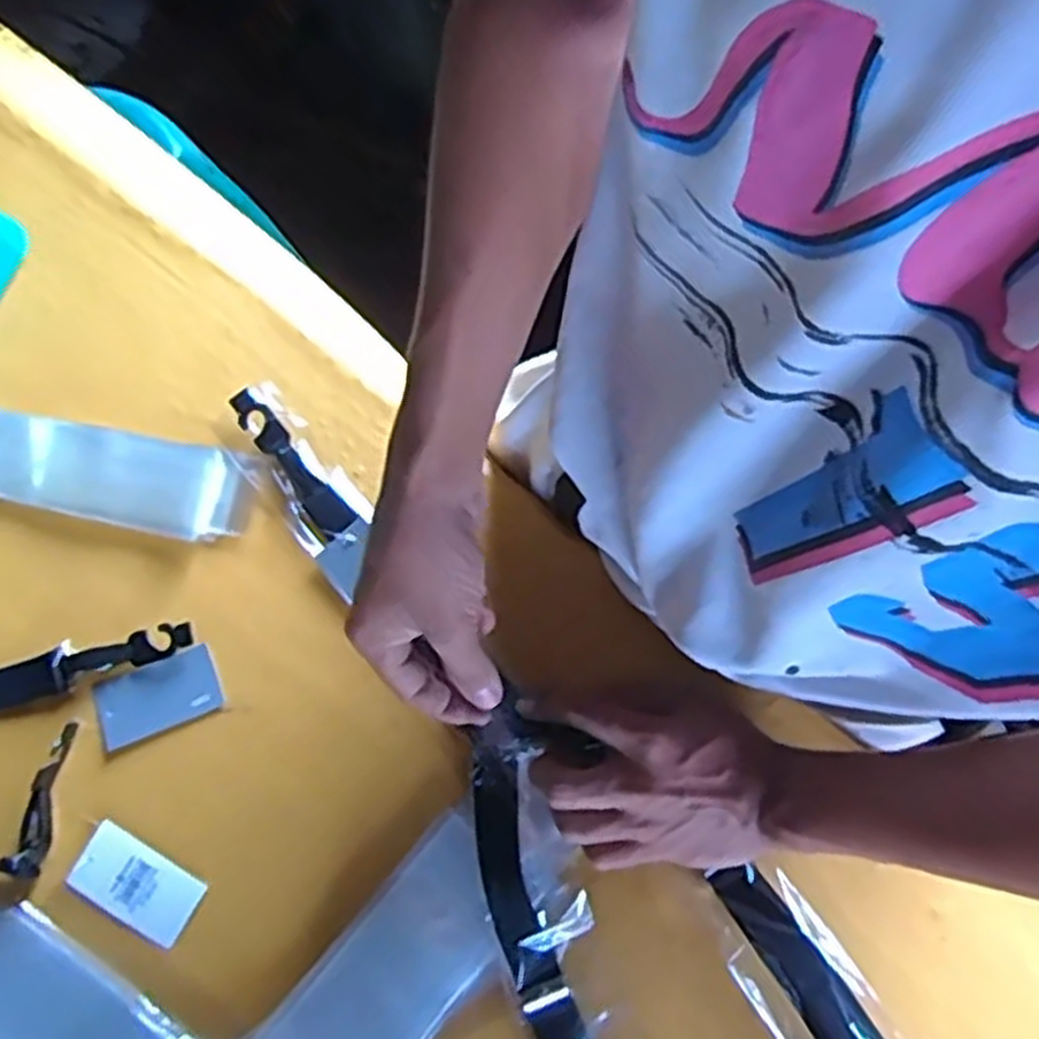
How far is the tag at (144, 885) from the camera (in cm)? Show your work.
Edges: (83, 850), (189, 922)
Real size ≈ 7.3 cm
Size in the image = √((189 - 83)² + (922 - 850)²) = 128 px
Focal length ≈ 910 px
Distance from the camera = focal length · real size / size in the image = 910 · 7.3 / 128 = 51.9 cm
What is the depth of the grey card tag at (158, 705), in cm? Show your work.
Edges: (97, 721), (218, 674)
Real size ≈ 7.7 cm
Size in the image = √((218 - 97)² + (721 - 674)²) = 130 px
Distance from the camera = focal length · real size / size in the image = 910 · 7.7 / 130 = 53.9 cm
